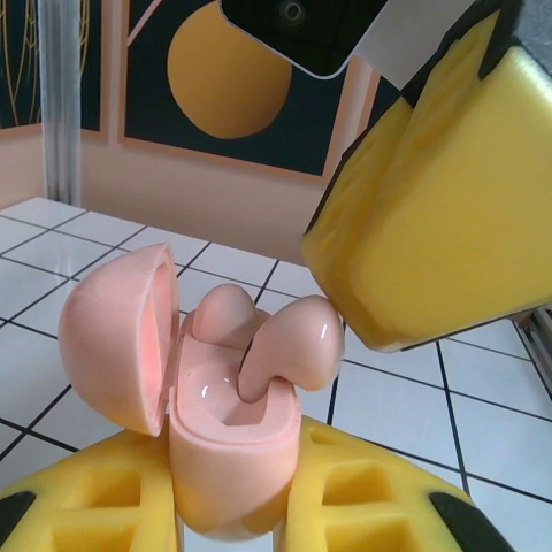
### Using pixel coordinates with the origin at the top-left corner, does the lid have a smaller x value than the earbud @ <296, 345>?
(A) yes (B) no
(A)

### Is a leftward sweep from the image centre the one that risks meeting the lid?
(A) yes (B) no
(A)

